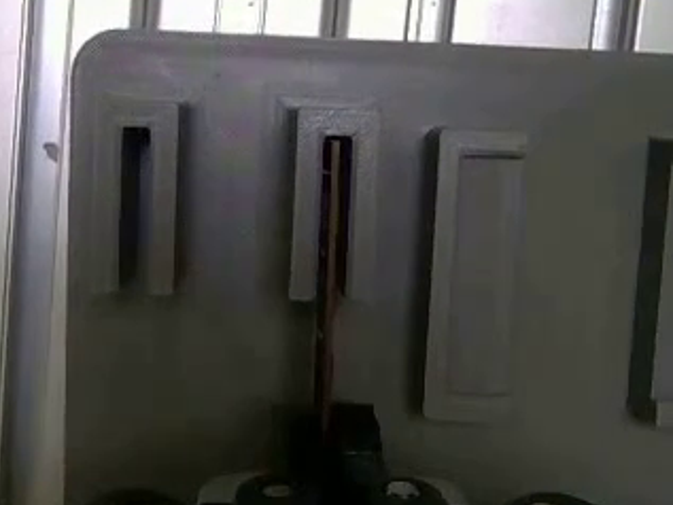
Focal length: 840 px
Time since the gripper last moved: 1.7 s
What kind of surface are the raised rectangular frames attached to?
A flat grey panel
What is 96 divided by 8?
It's 12
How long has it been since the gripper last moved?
1.7 seconds
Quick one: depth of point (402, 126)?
Approximately 0.170 m.
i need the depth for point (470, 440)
I'd say 0.182 m.
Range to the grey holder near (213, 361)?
Depth: 0.173 m.
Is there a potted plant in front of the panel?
No, there is no potted plant in view.
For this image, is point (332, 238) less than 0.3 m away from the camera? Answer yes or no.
yes
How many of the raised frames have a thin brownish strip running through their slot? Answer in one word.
One
